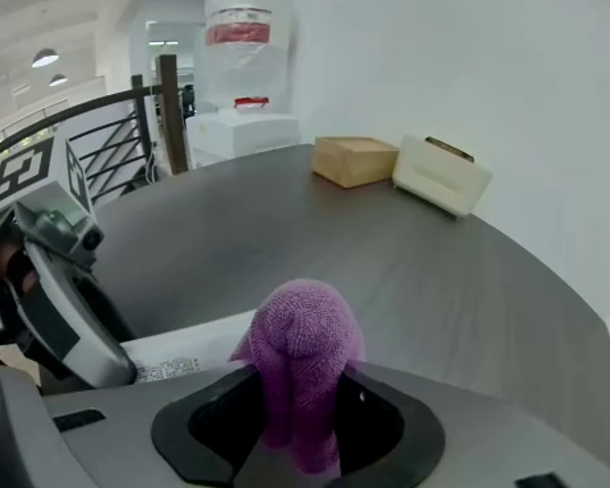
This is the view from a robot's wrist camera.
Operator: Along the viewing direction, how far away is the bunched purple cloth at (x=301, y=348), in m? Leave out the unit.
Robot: 0.077
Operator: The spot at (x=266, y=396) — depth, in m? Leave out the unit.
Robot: 0.079
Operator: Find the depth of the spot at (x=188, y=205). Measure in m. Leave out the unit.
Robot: 0.310
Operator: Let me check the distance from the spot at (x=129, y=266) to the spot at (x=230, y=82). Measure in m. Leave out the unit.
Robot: 0.561
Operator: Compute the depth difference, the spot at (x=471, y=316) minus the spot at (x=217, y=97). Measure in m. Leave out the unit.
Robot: -0.299
